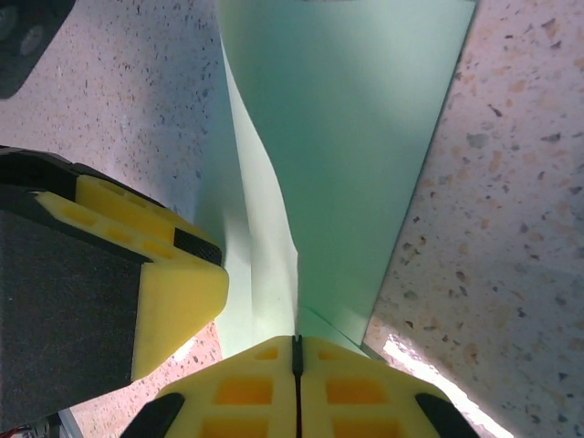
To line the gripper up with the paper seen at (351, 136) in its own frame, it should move 1.6 cm right and 4.8 cm up.
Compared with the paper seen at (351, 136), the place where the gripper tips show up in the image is lower.
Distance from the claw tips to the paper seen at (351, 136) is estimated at 6.4 cm.
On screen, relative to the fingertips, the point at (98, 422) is lower.
